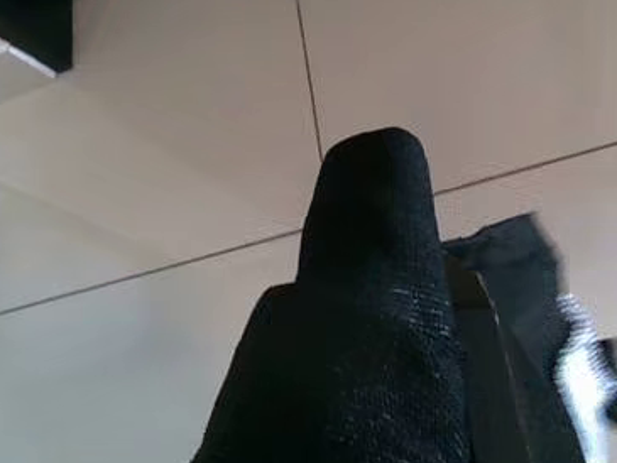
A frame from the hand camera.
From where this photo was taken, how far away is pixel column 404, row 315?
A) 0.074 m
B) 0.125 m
A) 0.074 m
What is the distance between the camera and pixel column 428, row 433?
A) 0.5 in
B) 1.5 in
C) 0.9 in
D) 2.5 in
D) 2.5 in
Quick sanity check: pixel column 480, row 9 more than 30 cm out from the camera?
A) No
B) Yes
B) Yes
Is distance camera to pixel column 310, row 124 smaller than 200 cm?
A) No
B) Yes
B) Yes
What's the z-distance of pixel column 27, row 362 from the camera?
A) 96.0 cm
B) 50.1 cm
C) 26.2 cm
A) 96.0 cm
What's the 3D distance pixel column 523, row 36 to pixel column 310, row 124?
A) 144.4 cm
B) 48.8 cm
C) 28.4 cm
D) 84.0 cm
C) 28.4 cm
